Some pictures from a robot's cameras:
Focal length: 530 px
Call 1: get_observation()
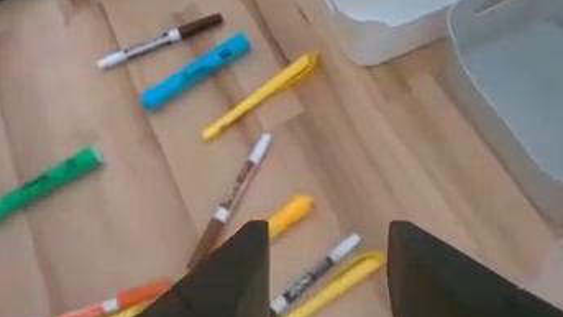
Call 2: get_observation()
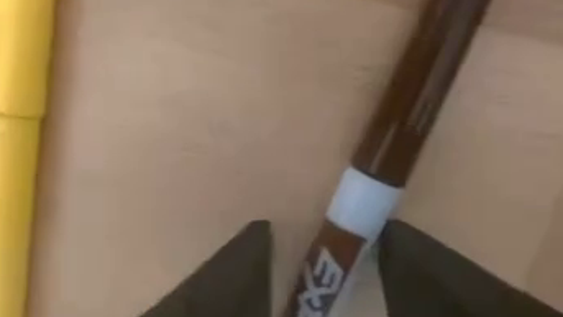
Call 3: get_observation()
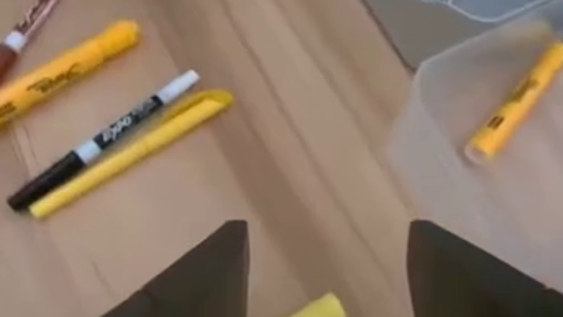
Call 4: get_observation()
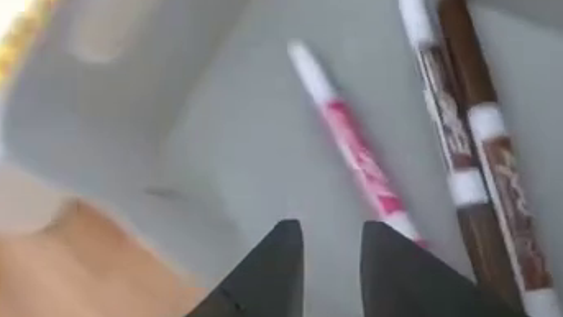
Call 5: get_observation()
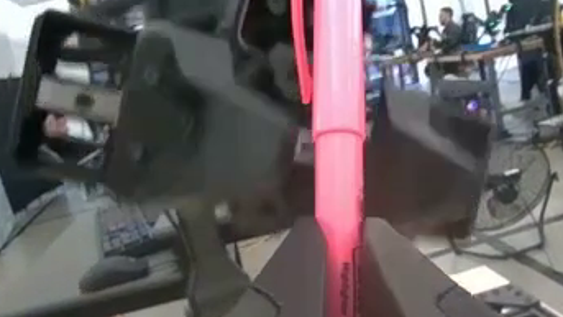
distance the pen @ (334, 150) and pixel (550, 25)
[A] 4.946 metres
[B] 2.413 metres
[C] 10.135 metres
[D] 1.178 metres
A
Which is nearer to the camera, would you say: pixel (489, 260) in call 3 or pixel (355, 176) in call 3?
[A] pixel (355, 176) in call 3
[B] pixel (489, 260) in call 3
B
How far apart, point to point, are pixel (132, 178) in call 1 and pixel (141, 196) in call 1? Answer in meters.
0.021 metres
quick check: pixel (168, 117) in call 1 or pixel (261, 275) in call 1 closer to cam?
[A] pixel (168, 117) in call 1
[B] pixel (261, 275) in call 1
B
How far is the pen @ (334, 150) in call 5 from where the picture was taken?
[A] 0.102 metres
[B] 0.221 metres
A
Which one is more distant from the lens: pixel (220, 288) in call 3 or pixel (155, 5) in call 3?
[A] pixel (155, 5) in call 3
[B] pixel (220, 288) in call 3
A
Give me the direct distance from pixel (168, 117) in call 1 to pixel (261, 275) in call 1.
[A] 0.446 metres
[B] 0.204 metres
A
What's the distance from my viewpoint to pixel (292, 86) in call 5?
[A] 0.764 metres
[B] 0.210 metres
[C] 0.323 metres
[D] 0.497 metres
B
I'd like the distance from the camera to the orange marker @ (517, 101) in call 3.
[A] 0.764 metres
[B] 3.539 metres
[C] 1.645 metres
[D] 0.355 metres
D
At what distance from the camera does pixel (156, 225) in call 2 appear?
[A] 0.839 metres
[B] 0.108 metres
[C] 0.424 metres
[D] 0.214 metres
B
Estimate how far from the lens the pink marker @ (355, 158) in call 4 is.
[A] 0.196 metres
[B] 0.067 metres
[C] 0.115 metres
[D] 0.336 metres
A
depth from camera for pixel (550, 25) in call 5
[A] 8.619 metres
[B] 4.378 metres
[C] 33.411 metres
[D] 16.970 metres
B
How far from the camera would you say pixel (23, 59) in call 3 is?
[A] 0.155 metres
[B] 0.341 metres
B
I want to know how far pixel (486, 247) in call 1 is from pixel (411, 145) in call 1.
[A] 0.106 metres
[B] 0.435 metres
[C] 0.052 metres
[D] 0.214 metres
A
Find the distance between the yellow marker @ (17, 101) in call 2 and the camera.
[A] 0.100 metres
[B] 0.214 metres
A
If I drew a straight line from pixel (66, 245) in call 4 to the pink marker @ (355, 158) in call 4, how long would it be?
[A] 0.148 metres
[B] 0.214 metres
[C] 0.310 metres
A
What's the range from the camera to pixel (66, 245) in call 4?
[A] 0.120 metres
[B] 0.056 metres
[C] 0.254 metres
C
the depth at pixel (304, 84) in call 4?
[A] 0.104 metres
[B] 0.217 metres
B
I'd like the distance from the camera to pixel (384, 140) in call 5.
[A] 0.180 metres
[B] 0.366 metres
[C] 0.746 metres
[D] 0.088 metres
A
